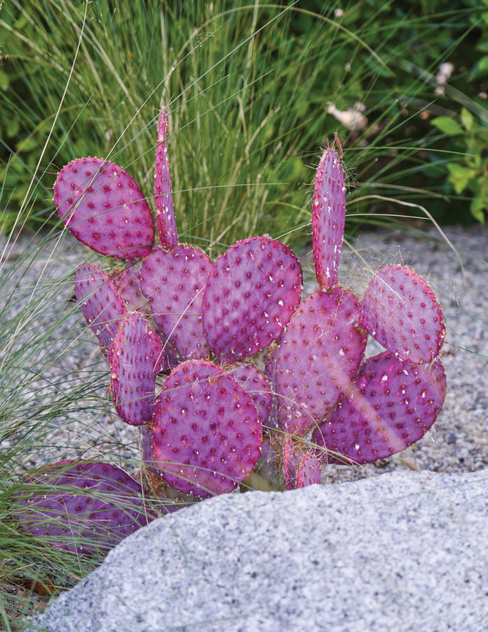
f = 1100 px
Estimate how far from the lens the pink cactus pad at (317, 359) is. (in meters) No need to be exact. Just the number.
1.3
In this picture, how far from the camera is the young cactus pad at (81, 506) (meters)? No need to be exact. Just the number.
1.3
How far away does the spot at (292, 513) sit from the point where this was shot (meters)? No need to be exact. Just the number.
1.2
